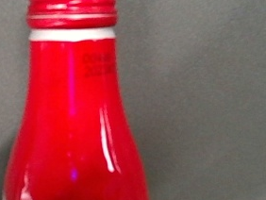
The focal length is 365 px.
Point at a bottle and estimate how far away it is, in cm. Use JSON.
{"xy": [73, 171], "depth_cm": 10.7}
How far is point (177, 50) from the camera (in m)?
0.144
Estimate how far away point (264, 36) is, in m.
0.145
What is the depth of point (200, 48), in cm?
14.4
